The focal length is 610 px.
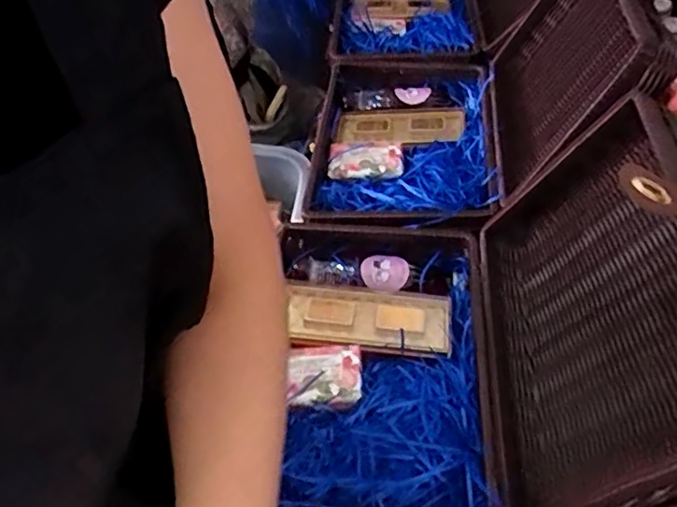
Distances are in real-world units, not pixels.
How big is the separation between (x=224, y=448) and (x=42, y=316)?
0.171 meters

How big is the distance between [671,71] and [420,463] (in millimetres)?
401

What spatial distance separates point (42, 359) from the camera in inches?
7.27

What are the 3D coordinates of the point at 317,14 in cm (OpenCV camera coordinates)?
(-4.2, -48.5, 122.0)

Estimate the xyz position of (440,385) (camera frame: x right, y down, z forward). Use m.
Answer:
(0.089, 0.114, 0.525)

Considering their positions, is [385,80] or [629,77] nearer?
[629,77]

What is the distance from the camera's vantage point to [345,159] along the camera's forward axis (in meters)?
0.745

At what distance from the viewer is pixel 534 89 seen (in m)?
0.799

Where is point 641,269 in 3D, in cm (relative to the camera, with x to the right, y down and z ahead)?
(24.0, 1.3, 46.3)

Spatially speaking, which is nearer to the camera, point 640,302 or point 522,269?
point 640,302

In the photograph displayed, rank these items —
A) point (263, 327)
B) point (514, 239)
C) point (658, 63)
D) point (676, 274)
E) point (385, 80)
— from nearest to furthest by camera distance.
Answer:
point (263, 327) < point (676, 274) < point (658, 63) < point (514, 239) < point (385, 80)

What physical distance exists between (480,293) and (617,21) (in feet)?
1.064

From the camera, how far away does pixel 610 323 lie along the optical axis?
0.478 metres

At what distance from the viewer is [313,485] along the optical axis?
19.09 inches

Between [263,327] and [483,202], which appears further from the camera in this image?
[483,202]

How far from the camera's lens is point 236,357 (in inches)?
12.91

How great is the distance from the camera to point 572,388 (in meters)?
0.482

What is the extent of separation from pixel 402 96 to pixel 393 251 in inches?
11.04

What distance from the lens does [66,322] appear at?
181 millimetres

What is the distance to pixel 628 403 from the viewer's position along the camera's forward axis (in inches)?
16.91

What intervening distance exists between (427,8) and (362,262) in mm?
520

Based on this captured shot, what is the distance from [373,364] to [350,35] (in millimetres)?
563

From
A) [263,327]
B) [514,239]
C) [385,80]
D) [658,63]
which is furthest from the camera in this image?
[385,80]
